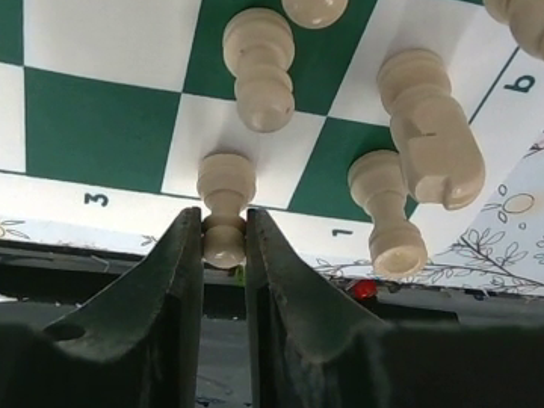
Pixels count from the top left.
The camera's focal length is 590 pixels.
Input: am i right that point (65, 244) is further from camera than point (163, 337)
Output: Yes.
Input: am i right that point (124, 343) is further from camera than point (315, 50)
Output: No.
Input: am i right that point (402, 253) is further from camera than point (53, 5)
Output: Yes.
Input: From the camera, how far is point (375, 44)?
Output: Around 5.3 inches.
